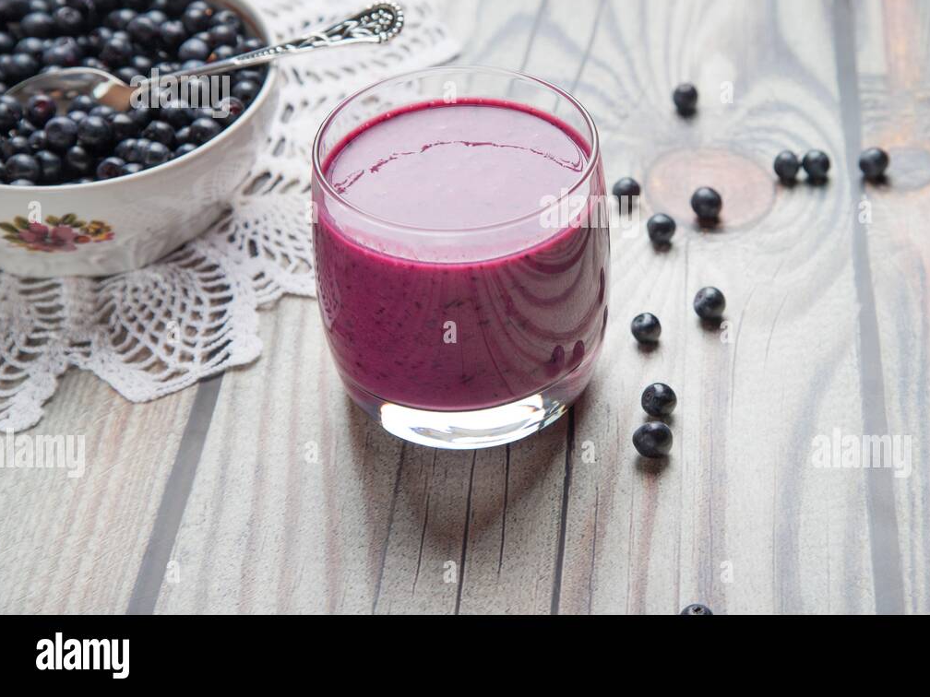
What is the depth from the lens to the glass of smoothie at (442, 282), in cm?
47.6
